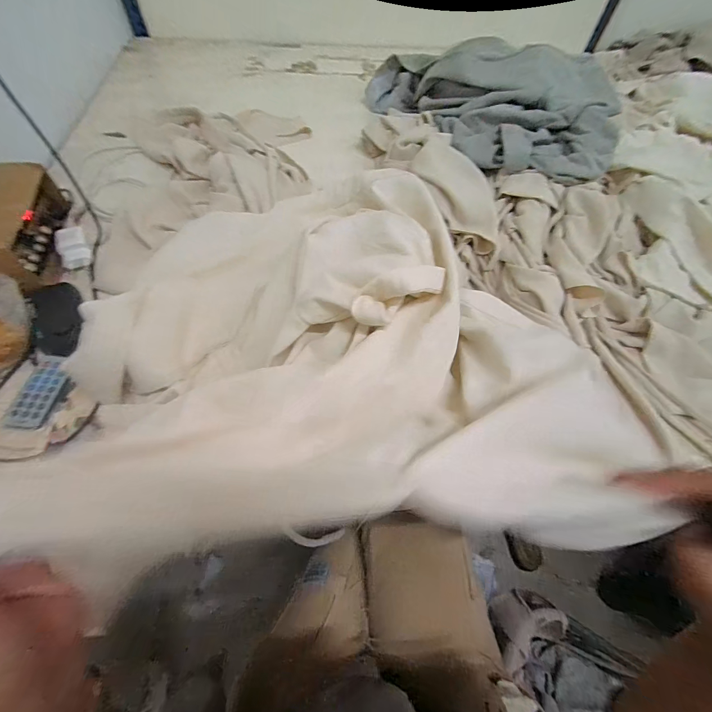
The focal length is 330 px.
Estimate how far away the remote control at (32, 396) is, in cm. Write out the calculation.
Edge pixels: (60, 357), (20, 430)
Real span across the view ≈ 9.1 cm
Span in pixels = √((60 − 20)² + (430 − 357)²) = 83 px
Distance from the camera = focal length × real span / span in pixels = 330 × 9.1 / 83 = 36.2 cm
